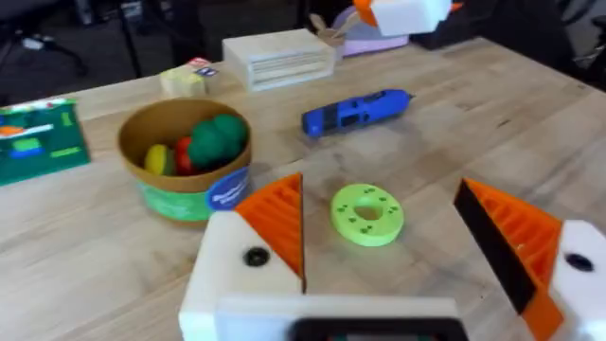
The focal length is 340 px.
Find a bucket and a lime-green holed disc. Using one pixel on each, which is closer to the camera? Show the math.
Bucket: at (184, 198), depth ≈ 34.5 cm
Lime-green holed disc: at (371, 230), depth ≈ 40.1 cm
Comparison: 34.5 < 40.1
Answer: bucket
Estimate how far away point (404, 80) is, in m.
0.709
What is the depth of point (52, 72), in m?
2.149
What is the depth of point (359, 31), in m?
0.730
